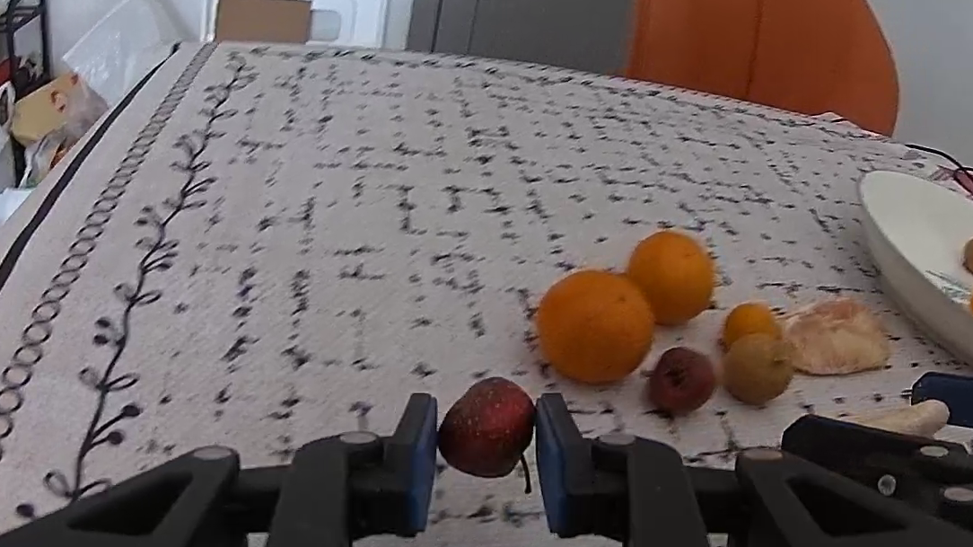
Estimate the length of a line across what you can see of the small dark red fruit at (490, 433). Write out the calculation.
Physical size ≈ 2.2 cm
Edges: (479, 477), (505, 379)
Size in the image = sqrt((505 - 479)^2 + (477 - 379)^2) = 101 px
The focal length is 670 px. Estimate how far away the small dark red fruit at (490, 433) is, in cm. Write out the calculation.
Distance from the camera = focal length * physical size / size in the image = 670 * 2.2 / 101 = 14.6 cm
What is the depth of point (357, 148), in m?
0.354
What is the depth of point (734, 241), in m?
0.344
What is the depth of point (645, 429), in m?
0.225
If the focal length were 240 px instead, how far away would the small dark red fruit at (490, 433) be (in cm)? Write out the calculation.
Distance from the camera = focal length * physical size / size in the image = 240 * 2.2 / 101 = 5.2 cm
